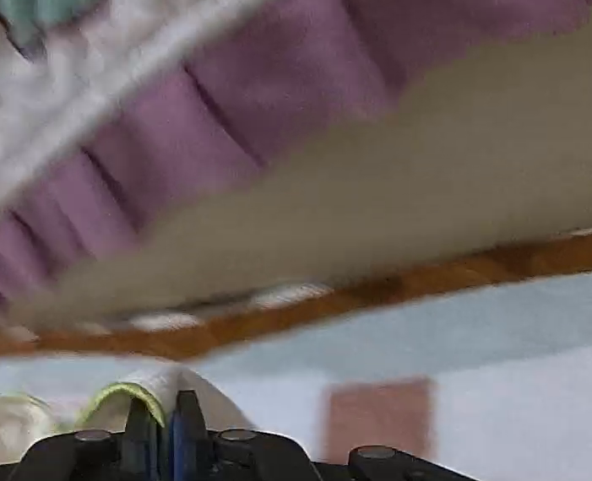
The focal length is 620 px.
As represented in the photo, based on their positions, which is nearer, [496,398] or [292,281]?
[496,398]

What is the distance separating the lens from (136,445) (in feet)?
0.321

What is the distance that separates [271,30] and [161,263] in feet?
0.441

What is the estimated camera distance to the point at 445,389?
242 mm

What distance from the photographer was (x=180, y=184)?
23.9 centimetres

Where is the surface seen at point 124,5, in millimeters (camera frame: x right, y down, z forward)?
(-53, -77, 190)

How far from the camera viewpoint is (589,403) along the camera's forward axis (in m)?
0.213

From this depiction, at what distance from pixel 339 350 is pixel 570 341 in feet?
0.330

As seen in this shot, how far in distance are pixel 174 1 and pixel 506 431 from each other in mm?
189

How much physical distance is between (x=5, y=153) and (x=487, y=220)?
0.658 ft

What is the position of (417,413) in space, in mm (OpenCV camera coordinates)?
(50, 67, 239)

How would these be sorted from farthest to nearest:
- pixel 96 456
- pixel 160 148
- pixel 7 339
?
1. pixel 7 339
2. pixel 160 148
3. pixel 96 456

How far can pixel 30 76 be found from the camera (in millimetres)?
214

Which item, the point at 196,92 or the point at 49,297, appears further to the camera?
the point at 49,297

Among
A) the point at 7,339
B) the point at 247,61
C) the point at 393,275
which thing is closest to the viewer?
the point at 247,61

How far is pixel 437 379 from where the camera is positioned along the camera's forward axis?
0.807ft

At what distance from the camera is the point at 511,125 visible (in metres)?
0.205

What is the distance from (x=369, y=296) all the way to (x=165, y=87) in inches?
5.24

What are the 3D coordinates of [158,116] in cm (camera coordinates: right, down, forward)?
(-4.8, -4.5, 21.8)

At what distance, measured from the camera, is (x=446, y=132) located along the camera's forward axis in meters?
0.211

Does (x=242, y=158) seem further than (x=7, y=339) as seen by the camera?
No

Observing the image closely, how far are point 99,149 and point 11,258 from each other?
9.8 centimetres

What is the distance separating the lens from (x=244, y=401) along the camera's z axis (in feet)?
0.900
